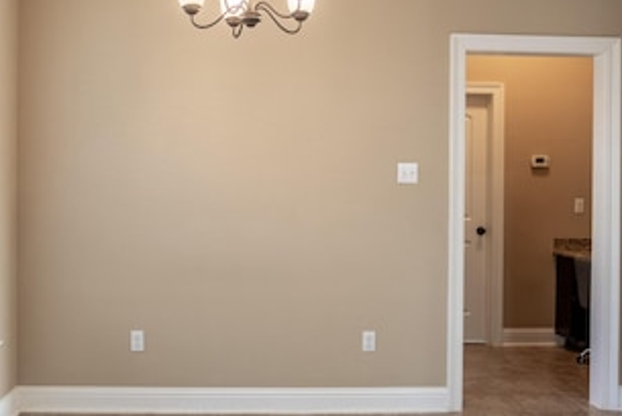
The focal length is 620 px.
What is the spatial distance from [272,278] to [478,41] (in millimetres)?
1789

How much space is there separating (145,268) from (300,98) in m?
1.30

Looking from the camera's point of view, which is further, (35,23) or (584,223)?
(584,223)

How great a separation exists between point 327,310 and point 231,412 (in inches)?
31.1

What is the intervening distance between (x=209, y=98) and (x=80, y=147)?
0.77m

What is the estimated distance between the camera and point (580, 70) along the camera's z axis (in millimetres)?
5404

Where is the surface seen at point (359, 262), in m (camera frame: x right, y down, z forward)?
(0.27, 0.31, 3.60)

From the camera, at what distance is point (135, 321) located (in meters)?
3.46

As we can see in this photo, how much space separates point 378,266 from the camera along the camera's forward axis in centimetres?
361

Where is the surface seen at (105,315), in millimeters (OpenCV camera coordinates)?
(-1174, 606, 3436)

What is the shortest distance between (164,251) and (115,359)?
0.67 metres

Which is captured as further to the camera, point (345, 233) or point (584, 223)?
point (584, 223)

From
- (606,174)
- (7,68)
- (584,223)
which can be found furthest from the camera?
(584,223)

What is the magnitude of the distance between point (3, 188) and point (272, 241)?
148 centimetres

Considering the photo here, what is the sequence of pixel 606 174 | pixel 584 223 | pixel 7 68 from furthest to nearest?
pixel 584 223
pixel 606 174
pixel 7 68

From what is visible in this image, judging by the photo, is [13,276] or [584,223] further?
[584,223]

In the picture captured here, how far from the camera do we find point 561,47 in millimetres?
3706

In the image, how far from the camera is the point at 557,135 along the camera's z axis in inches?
212

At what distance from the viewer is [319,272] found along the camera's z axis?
3577 mm

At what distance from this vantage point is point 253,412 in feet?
11.5

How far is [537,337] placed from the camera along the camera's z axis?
17.8 ft

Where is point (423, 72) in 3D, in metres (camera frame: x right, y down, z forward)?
(0.63, -0.78, 3.61)

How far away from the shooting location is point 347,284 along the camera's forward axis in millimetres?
3596
